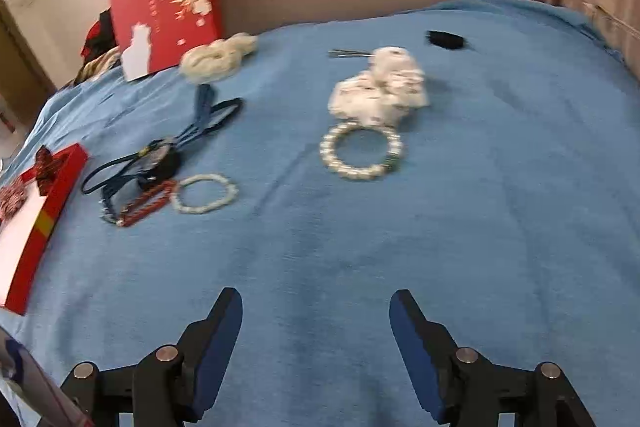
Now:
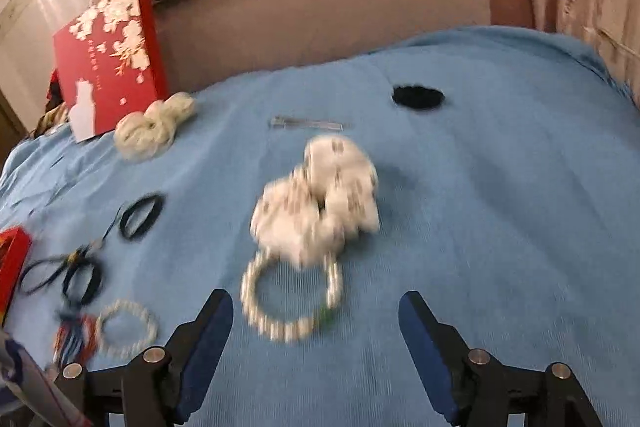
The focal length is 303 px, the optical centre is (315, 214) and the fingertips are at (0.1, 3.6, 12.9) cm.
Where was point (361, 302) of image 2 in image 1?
[417, 155]
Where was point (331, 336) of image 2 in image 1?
[396, 174]
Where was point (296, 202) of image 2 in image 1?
[366, 86]
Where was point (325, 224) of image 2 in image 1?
[389, 101]
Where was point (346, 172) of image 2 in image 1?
[403, 69]
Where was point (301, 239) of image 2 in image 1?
[372, 108]
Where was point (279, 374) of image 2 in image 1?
[356, 201]
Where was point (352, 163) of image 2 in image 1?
[407, 64]
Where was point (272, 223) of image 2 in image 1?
[349, 99]
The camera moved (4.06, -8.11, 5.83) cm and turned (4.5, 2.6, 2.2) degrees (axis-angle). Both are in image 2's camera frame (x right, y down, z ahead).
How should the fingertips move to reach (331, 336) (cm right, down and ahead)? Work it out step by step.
Match in image 1: (396, 174)
Lens distortion: small
With the camera's turn undone = (396, 174) rotated by (-4.5, -2.6, -2.2) degrees = (380, 196)
Disparity in y = 196 - 336 = -140 px
Pixels from centre = 196 - 214 = -18 px
Depth = (focal length · move down - pixels from centre · move ahead) / disparity = (303 · (-8.11) - (-18) · 5.83) / (-140) = (-2457.33 - (-104.94)) / (-140) = -2352.39 / (-140) = 16.8 cm
Right of the camera ≈ 1.0 cm
Down from the camera ≈ 7.2 cm
Offset = (right, down, depth) - fingertips = (1.0, 7.2, 16.8) - (0.1, 3.6, 12.9) = (0.9, 3.6, 3.9) cm
Between the fingers? no
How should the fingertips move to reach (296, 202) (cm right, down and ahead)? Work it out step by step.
Match in image 1: (366, 86)
Lens distortion: too large to triangulate
Depth ≈ 18.3 cm
Right of the camera = (x - centre x) · depth / focal length = (296 - 315) · 18.3 / 303 = -1.1 cm
Down from the camera = (y - centre y) · depth / focal length = (202 - 214) · 18.3 / 303 = -0.7 cm
Offset = (right, down, depth) - fingertips = (-1.1, -0.7, 18.3) - (0.1, 3.6, 12.9) = (-1.2, -4.3, 5.4) cm
Between the fingers? no
